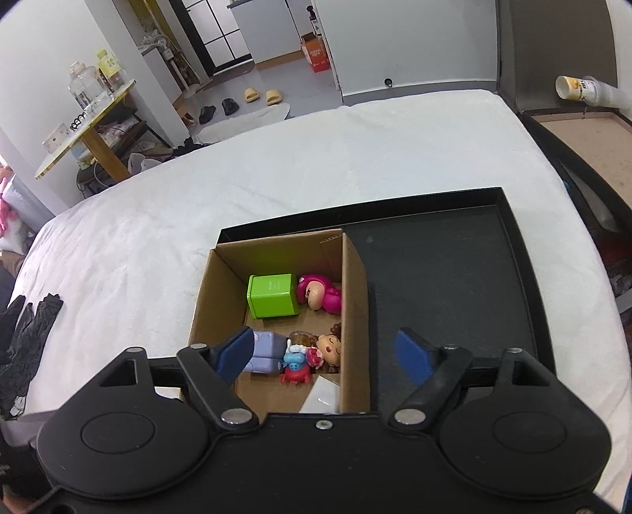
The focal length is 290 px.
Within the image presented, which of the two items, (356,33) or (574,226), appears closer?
(574,226)

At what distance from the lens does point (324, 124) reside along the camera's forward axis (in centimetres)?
58.8

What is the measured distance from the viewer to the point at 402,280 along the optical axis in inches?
13.59

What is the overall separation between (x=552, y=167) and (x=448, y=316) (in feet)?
1.126

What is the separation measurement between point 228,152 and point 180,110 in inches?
76.43

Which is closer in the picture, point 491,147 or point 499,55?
point 491,147

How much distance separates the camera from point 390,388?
0.286 metres

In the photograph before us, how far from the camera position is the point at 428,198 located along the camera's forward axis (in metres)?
0.362

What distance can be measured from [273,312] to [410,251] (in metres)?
0.184

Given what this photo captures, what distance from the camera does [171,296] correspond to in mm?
438

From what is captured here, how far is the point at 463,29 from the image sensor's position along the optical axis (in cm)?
102.9

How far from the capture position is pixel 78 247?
2.236 ft

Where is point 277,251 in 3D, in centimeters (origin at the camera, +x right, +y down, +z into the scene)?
(-4.9, -1.3, 31.1)

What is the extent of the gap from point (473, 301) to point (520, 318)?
63 millimetres

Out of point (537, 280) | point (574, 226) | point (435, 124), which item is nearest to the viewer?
point (537, 280)

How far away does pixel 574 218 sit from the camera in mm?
311

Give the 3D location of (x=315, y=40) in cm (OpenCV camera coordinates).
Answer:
(-6.1, -162.4, 169.3)

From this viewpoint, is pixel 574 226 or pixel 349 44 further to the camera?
pixel 349 44

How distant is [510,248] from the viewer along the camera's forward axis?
1.055 ft

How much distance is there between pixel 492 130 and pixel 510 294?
0.341m

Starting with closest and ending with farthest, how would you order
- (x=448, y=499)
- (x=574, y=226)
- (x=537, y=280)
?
(x=448, y=499) → (x=537, y=280) → (x=574, y=226)

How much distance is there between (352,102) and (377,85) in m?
0.178

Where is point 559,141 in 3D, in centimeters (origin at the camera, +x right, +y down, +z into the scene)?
(43.6, -22.7, 37.9)
